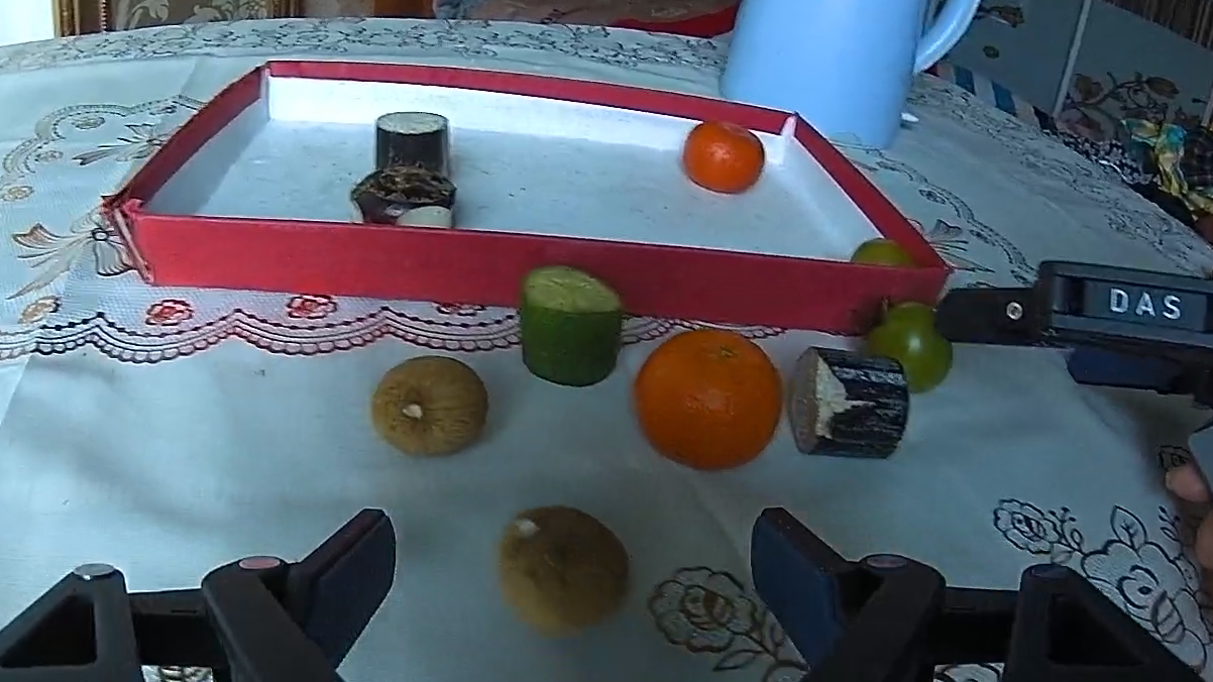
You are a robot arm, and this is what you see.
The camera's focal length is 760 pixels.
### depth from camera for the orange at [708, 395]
~0.206 m

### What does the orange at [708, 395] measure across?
~0.042 m

